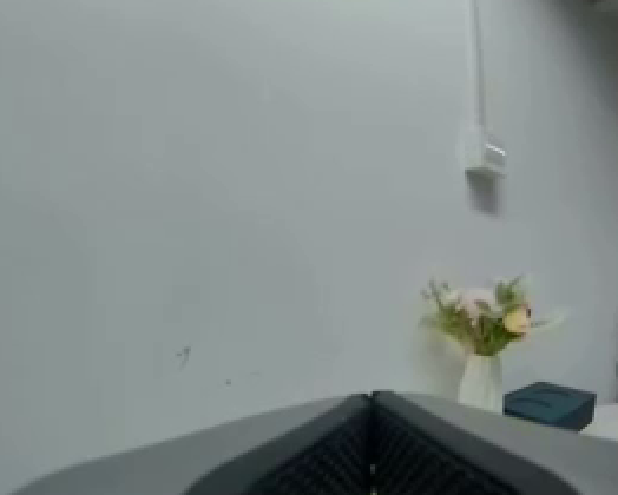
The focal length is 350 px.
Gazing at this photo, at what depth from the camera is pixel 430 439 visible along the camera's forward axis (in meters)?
0.073

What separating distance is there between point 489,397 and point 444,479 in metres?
0.475

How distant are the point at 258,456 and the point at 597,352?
1.286 metres

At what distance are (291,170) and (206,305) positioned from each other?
0.206 meters

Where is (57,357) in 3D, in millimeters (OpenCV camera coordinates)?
(-276, 121, 348)

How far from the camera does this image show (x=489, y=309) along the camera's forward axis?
445 millimetres

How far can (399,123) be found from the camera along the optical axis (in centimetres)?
56.1

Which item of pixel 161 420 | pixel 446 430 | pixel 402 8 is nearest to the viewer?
pixel 446 430

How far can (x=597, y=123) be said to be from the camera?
38.57 inches

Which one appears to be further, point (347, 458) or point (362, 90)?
point (362, 90)

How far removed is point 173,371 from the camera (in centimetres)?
40.4

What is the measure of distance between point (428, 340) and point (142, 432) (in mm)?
446

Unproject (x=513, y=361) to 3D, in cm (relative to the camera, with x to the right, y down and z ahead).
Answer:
(43.7, 25.7, 68.3)

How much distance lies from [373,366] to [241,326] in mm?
217

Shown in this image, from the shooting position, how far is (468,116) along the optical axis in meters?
0.641

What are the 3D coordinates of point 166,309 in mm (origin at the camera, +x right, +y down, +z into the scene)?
(-166, 73, 403)

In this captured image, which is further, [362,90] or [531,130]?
[531,130]

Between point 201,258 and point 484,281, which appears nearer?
point 201,258

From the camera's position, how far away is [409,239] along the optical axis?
563mm

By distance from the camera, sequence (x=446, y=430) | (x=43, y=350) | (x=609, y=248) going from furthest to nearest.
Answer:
(x=609, y=248) > (x=43, y=350) > (x=446, y=430)

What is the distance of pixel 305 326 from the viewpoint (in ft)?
1.573

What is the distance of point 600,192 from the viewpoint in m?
0.949

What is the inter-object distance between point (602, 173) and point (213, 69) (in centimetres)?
125.4
